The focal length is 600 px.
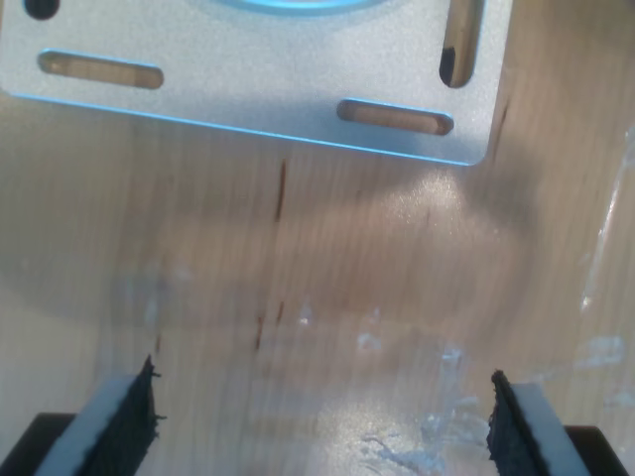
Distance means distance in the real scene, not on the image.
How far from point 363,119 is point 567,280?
7.4 centimetres

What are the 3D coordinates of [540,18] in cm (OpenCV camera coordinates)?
(5.8, -5.9, 16.4)

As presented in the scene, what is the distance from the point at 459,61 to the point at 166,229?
0.298ft

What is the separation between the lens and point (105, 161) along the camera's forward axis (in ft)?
0.531

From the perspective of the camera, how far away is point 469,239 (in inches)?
6.73

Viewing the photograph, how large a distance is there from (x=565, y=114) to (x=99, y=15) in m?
0.126

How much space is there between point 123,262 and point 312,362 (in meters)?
0.059

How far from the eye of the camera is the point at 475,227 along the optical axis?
171 millimetres

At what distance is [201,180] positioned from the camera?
0.538ft

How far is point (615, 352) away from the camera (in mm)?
177

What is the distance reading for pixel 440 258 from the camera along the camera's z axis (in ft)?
0.561

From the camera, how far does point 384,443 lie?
17.7cm

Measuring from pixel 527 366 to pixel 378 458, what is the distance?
0.051 metres

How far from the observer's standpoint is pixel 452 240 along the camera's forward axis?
0.171 m

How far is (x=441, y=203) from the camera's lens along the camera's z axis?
169 millimetres

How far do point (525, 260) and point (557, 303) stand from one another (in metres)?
0.016

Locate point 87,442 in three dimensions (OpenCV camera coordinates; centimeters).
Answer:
(-3.8, 3.4, 9.9)

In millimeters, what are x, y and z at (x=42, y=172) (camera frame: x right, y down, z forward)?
(-75, -17, 161)
